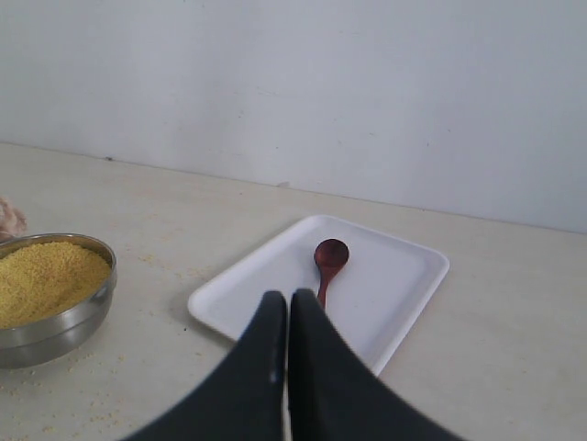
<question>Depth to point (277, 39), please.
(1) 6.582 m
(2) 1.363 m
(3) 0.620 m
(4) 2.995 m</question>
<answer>3</answer>
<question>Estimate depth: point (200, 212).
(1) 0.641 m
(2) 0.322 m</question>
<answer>1</answer>
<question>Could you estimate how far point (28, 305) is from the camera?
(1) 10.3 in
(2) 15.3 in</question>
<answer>2</answer>
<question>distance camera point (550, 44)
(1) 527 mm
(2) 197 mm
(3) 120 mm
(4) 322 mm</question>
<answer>1</answer>
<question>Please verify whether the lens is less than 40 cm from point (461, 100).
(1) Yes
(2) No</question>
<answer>2</answer>
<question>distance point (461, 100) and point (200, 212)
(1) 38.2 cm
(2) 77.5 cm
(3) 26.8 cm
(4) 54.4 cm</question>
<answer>1</answer>
